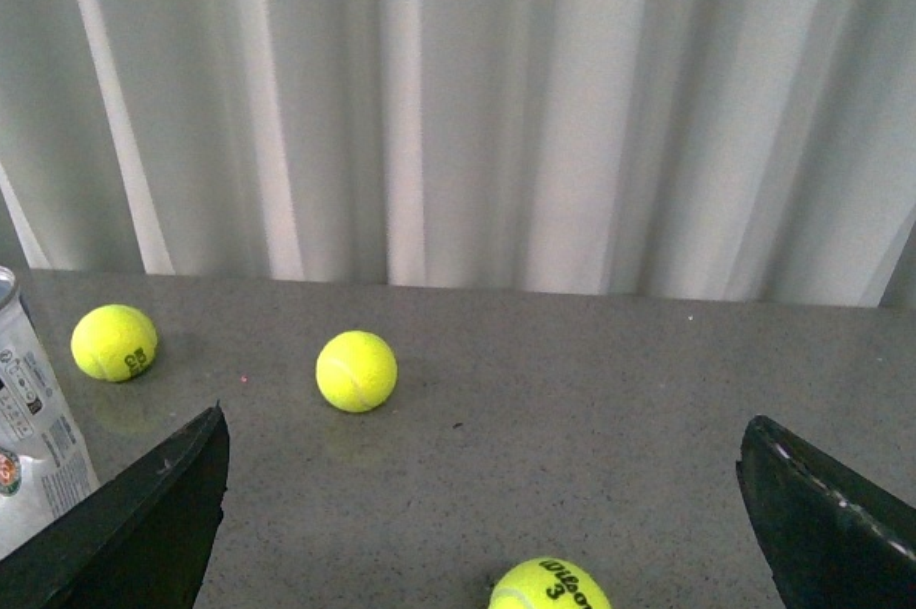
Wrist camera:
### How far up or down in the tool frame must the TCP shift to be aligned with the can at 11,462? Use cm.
13.8 cm down

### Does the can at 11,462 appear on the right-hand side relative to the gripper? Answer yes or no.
no

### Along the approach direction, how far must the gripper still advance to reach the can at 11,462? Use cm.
12.6 cm

